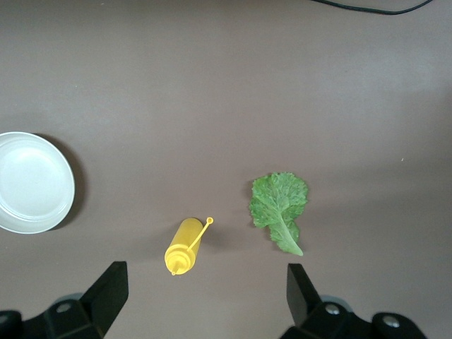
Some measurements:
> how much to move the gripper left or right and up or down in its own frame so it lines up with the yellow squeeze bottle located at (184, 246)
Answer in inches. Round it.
Left by 2 in, down by 3 in.
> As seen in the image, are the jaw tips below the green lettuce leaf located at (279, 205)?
Yes.
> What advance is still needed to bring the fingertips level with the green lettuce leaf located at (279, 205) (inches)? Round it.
Roughly 14 in.
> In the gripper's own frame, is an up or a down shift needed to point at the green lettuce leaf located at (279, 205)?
Down.
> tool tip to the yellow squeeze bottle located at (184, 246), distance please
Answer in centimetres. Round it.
Roughly 27 cm.
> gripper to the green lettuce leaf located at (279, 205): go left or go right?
Right.
